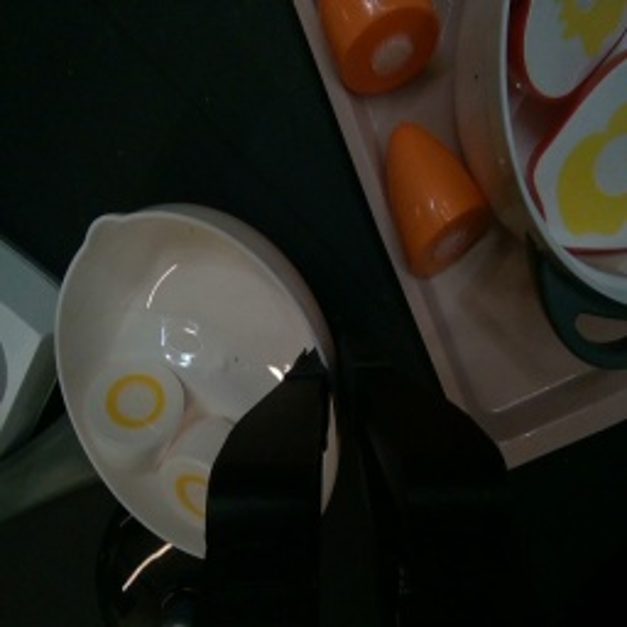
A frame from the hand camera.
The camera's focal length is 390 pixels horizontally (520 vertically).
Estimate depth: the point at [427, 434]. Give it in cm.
8.0
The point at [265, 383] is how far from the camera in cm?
14.9
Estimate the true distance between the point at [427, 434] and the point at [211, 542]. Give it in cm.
4.5
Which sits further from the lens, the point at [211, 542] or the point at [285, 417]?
point at [285, 417]
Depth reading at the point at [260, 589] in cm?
6.6
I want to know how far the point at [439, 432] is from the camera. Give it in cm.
8.1
